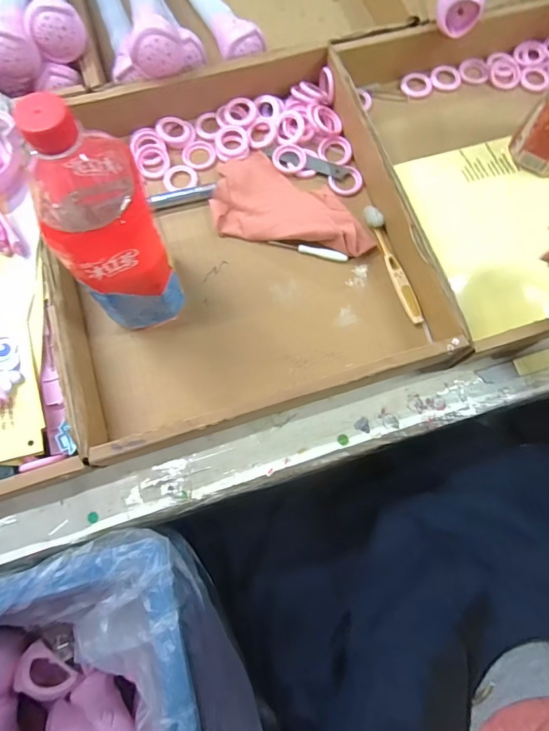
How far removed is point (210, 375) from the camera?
426mm

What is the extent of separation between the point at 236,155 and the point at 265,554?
0.460 metres

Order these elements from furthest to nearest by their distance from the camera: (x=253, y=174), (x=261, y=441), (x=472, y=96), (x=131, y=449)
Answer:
1. (x=472, y=96)
2. (x=253, y=174)
3. (x=261, y=441)
4. (x=131, y=449)

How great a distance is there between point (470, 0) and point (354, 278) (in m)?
0.317

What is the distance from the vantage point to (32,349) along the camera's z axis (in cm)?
39.6

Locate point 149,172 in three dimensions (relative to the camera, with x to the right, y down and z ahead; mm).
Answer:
(-139, -215, 481)

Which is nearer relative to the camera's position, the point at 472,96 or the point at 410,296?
the point at 410,296

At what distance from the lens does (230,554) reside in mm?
512

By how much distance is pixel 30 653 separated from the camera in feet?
1.606

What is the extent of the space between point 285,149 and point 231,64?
111mm

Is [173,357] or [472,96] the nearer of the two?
[173,357]

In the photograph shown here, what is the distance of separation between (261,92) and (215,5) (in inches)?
4.71

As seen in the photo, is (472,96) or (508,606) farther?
(472,96)

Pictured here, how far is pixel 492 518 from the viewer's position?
0.394 meters

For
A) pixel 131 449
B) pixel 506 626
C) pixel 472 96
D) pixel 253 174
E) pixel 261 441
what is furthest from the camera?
pixel 472 96

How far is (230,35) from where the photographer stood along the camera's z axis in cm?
48.5

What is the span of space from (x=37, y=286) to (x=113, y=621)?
1.003 ft

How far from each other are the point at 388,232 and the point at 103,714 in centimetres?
63.2

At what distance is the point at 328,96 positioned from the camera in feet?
1.653

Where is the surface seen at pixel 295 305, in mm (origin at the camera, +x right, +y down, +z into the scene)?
(22, -61, 446)

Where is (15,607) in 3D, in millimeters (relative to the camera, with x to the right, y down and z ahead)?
(-212, 198, 354)

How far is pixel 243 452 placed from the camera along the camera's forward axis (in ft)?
1.346

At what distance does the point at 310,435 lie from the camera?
41.5cm
